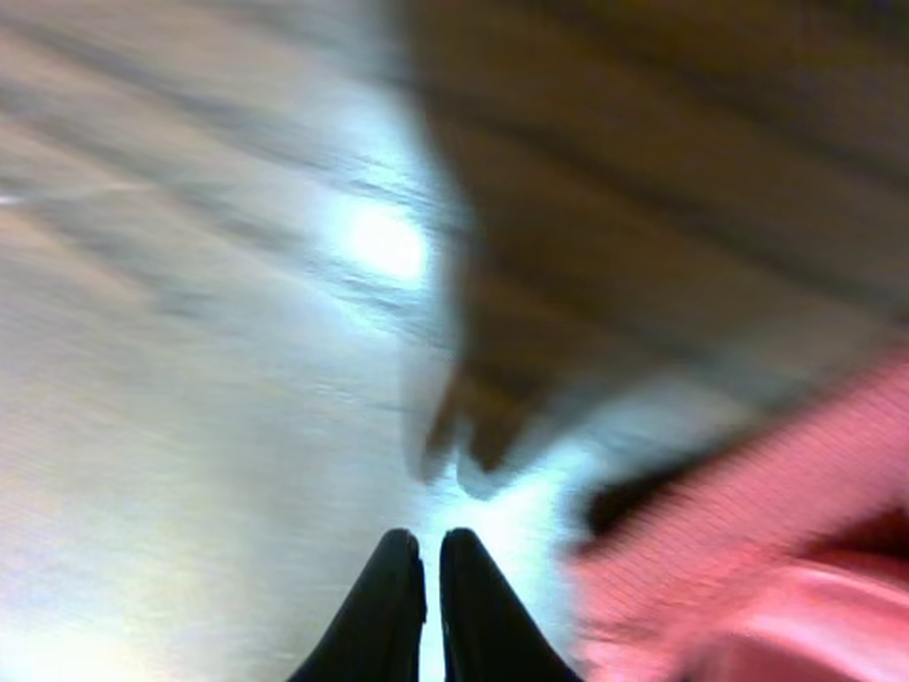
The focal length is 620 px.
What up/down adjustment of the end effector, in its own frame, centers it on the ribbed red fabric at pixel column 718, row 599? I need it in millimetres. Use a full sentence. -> In the wrist view, the vertical jog that puts the tool tip in line with the ribbed red fabric is 9 millimetres down.
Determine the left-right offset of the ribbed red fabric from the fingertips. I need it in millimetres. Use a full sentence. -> The off-center distance of the ribbed red fabric from the gripper centerline is 48 millimetres right.
